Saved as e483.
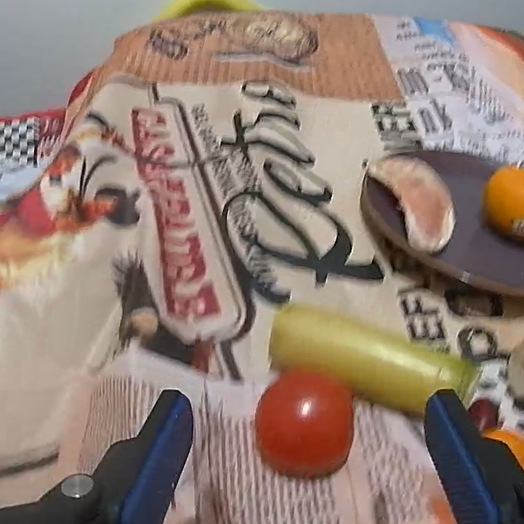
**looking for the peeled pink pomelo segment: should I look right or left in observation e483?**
right

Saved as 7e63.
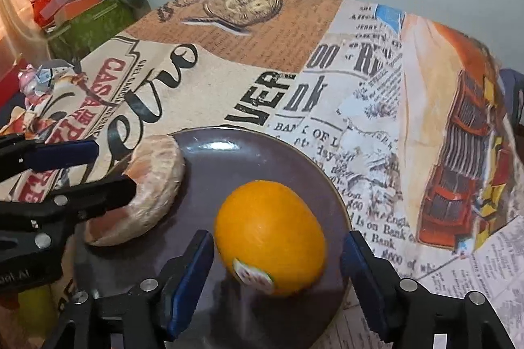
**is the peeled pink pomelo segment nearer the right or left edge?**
left

